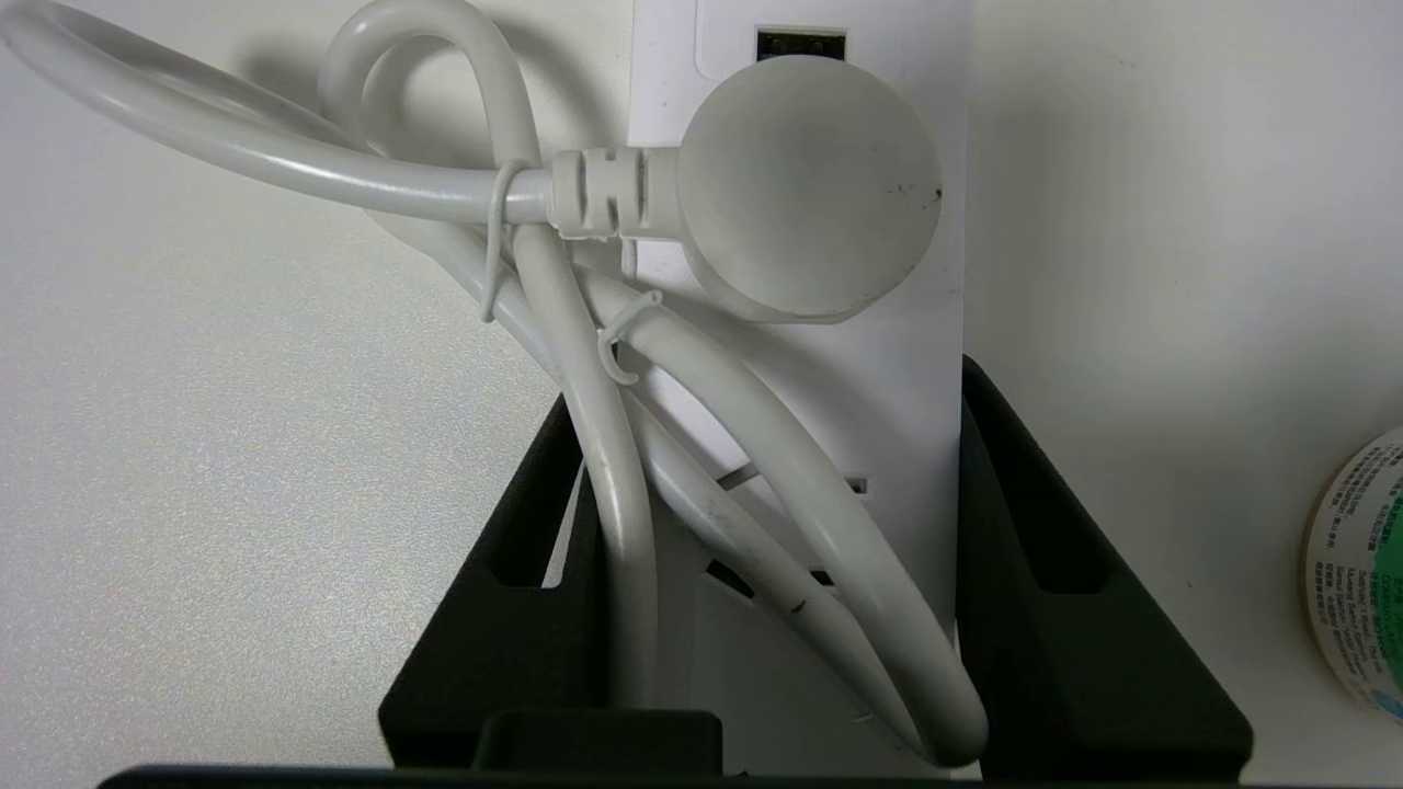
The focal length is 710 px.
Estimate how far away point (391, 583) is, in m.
0.128
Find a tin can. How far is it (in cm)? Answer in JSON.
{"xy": [1359, 571], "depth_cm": 12.3}
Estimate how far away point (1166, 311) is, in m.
0.142
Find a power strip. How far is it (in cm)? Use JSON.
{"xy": [878, 362], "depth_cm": 10.6}
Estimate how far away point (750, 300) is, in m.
0.089
